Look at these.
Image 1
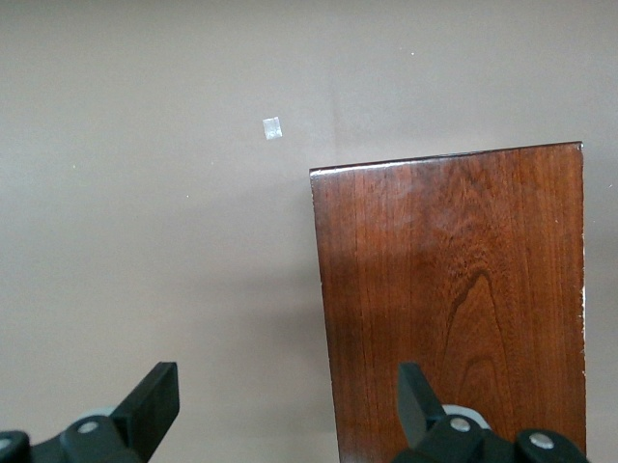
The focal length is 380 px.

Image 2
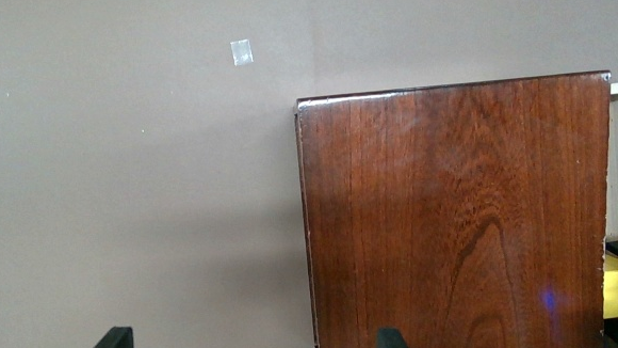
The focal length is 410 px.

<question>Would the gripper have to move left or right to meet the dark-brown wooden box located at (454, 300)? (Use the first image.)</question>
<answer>Right.</answer>
